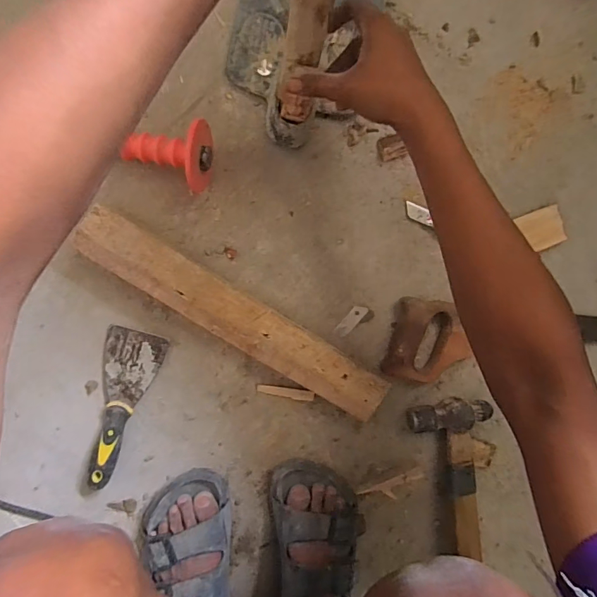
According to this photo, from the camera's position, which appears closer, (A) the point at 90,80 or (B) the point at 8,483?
(A) the point at 90,80

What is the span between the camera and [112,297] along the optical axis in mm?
499

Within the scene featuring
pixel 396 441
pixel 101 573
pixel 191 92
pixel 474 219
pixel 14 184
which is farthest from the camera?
pixel 396 441

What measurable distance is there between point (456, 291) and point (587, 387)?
11.8 centimetres

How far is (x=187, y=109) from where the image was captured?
0.493 metres

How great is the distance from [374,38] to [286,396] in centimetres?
40.1

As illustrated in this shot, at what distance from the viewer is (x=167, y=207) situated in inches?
19.68

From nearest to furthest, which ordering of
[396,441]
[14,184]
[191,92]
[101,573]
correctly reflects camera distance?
[14,184] → [101,573] → [191,92] → [396,441]

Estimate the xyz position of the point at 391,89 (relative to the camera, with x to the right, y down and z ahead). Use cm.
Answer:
(7.5, -16.8, 33.3)

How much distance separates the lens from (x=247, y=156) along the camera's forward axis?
1.645 ft

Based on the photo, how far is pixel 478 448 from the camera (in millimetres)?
561

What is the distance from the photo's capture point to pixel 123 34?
0.184m

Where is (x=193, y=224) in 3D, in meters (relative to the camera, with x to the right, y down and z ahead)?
(-0.129, -0.091, 0.506)

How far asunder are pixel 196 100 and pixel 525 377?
45.4 cm

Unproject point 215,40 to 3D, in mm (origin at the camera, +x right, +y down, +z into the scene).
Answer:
(-97, -299, 481)

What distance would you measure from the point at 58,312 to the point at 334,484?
0.400 meters

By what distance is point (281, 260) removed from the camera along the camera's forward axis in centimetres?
52.2

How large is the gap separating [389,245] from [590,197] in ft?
0.925

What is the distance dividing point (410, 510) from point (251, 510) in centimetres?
22.3

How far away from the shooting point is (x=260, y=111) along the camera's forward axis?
1.637ft

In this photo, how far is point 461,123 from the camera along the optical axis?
533 millimetres

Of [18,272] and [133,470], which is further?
[133,470]

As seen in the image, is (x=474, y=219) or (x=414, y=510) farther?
(x=414, y=510)
